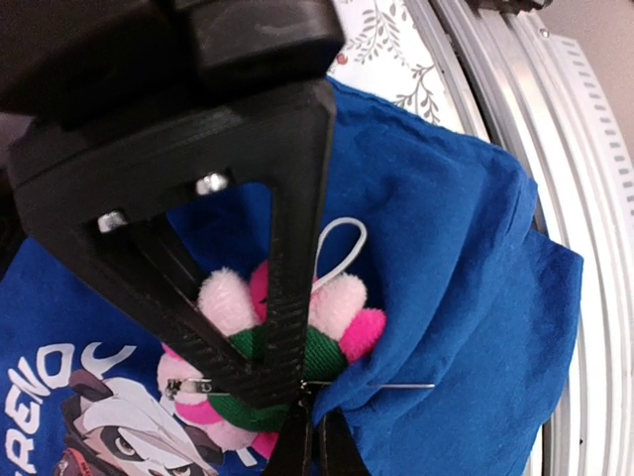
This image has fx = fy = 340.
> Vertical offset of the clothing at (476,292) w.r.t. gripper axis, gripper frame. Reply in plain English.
In the end effector frame, the vertical misalignment between the approach axis and the clothing at (476,292) is 0.3 inches up.
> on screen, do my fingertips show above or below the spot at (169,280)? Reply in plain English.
The fingertips appear below the spot at (169,280) in the picture.
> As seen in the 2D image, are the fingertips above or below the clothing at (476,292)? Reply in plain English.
In the 2D image, the fingertips are below the clothing at (476,292).
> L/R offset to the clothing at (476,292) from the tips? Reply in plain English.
The lateral shift required before the jaws line up with the clothing at (476,292) is 2.8 inches right.
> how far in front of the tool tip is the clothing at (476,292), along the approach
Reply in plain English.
The approach depth from the fingertips to the clothing at (476,292) is about 1.9 inches.
